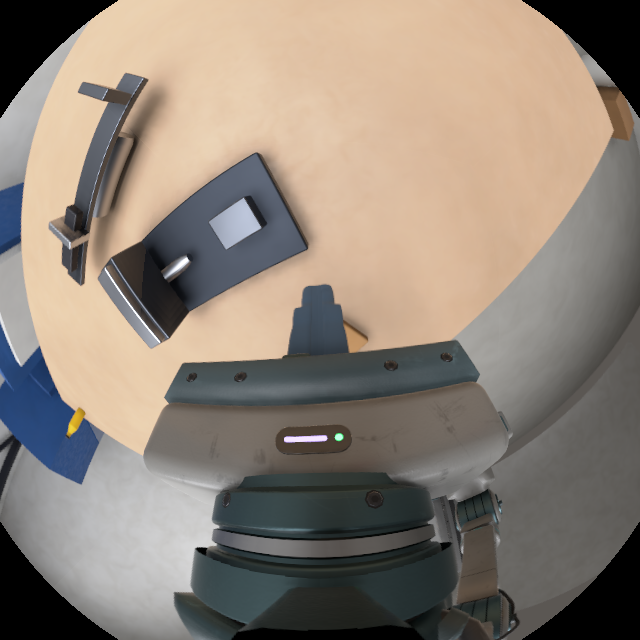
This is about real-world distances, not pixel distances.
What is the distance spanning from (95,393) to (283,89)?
98.5cm

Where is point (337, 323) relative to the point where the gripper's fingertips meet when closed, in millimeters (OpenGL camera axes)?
(10, -18, 47)

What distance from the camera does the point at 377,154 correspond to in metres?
0.209

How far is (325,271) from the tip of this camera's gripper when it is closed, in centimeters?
13.9

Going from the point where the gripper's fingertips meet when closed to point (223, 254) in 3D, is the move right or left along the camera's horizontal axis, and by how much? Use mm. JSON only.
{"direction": "left", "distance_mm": 117}

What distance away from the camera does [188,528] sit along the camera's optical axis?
7.128 feet

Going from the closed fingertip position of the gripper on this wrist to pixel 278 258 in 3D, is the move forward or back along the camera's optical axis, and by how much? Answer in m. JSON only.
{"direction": "forward", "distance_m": 0.097}

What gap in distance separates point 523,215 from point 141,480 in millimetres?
4767

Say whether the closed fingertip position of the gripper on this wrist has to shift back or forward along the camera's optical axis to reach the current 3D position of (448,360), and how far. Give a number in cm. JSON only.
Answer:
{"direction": "back", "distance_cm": 9.5}

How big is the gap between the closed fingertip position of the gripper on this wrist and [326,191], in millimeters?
151

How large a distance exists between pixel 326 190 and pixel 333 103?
0.111 metres

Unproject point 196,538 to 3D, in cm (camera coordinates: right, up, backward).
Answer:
(-204.7, -362.1, -211.0)

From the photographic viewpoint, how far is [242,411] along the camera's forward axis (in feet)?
0.198

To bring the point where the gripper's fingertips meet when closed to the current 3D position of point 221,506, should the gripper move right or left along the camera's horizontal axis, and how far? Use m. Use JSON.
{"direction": "left", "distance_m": 0.022}

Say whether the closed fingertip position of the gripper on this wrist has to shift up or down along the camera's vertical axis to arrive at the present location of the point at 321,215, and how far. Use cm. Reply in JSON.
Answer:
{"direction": "up", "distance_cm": 10.8}

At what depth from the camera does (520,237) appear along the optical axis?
251 millimetres

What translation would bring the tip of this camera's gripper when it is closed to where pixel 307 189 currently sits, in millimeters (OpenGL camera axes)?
(-13, 135, -71)

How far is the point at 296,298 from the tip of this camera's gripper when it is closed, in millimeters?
156

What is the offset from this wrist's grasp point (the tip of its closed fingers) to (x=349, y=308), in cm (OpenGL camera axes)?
(4.3, 0.0, -16.3)

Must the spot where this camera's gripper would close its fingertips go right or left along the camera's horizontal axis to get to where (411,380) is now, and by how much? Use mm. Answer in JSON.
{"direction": "right", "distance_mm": 29}
